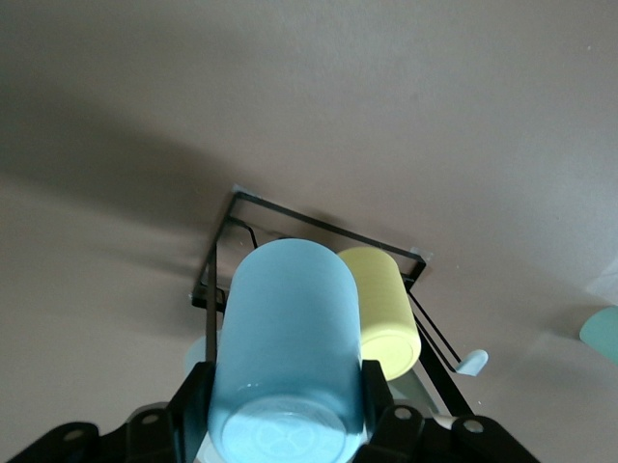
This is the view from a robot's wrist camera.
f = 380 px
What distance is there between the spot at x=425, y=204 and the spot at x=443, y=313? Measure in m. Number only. 0.176
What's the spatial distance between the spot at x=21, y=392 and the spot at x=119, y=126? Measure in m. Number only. 0.324
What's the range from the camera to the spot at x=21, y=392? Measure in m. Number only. 0.407
